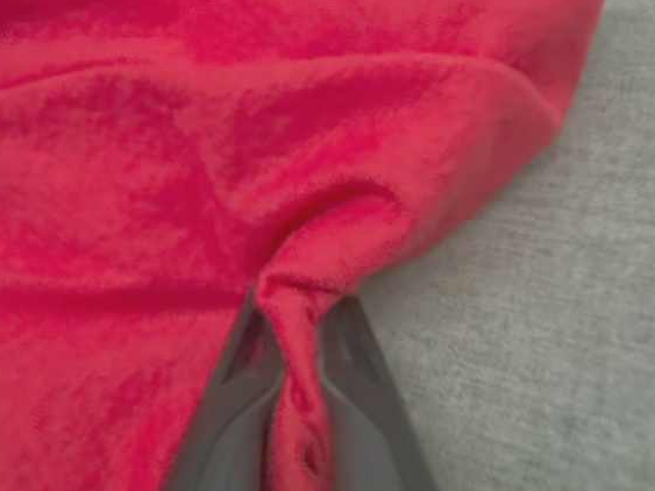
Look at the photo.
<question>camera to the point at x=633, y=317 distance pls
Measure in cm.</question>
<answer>8.3 cm.</answer>
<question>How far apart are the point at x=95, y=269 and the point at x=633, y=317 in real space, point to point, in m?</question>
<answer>0.085 m.</answer>
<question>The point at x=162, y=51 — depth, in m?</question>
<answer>0.106 m.</answer>
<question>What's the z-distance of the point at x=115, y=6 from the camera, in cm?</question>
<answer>10.5 cm.</answer>
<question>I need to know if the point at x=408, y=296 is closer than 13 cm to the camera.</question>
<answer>Yes.</answer>
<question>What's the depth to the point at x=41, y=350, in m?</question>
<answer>0.093 m.</answer>
